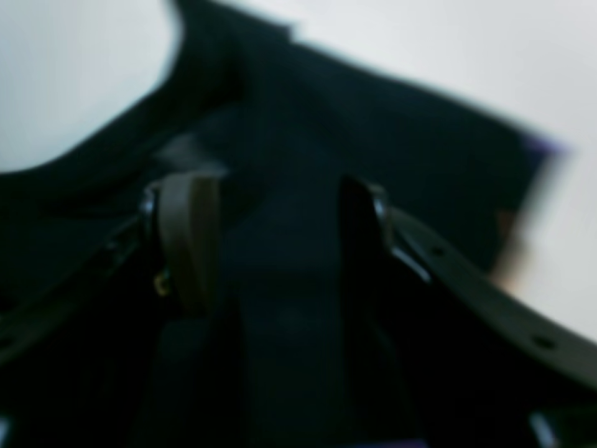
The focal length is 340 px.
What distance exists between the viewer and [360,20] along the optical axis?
0.251 m

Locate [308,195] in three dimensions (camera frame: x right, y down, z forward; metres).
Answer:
(0.004, -0.014, 0.165)

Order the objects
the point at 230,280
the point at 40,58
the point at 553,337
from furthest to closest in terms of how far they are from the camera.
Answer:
the point at 40,58
the point at 230,280
the point at 553,337

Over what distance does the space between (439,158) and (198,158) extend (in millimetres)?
121

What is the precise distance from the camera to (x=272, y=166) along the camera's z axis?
170 millimetres

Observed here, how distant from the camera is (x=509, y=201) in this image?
0.523 ft

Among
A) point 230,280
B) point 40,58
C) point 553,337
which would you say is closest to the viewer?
point 553,337

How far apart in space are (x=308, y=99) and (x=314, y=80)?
11 millimetres

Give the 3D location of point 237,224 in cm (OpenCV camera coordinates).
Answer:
(-3.0, 0.0, 16.3)

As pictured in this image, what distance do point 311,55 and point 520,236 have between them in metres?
0.154

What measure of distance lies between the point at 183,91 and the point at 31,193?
4.00 inches

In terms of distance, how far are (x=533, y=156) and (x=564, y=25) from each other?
165mm

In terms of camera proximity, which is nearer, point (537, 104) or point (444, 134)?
point (444, 134)

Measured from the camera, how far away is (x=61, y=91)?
224 millimetres

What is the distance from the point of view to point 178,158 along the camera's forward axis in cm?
18.2

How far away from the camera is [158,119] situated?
18.9 cm

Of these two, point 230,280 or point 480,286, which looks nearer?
point 480,286

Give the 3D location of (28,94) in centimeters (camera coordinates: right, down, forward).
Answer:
(-18.6, -8.9, 22.2)

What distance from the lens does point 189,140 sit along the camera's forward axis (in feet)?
0.609

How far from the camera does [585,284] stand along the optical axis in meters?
0.194

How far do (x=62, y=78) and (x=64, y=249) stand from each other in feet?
0.438

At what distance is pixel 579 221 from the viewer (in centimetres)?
20.6

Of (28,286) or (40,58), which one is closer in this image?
(28,286)
